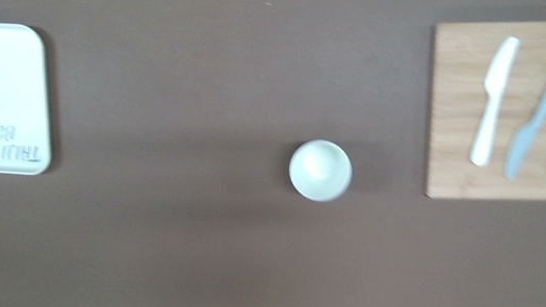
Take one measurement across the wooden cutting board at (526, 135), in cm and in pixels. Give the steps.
True span ≈ 23.9 cm
Edges: (526, 23), (526, 198)
Span in the image = 198 - 23 = 175 px
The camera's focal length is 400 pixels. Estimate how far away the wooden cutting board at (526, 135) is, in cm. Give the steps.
Distance = focal length · true span / span in the image = 400 · 23.9 / 175 = 54.6 cm
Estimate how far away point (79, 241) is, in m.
0.64
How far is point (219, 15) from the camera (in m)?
0.56
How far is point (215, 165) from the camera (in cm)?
60.2
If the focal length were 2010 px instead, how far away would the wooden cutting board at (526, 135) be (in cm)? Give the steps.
Distance = focal length · true span / span in the image = 2010 · 23.9 / 175 = 274.5 cm
